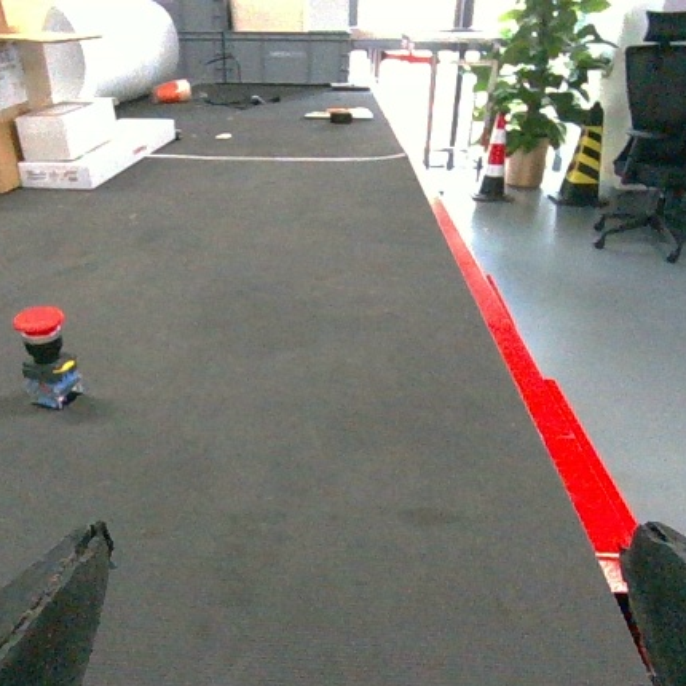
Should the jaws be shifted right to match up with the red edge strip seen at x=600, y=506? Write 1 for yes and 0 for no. 1
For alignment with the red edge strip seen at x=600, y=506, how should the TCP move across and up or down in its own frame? Move 19.1 cm to the right and 21.9 cm down.
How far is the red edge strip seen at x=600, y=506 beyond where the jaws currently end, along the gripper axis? About 27.2 cm along the axis.
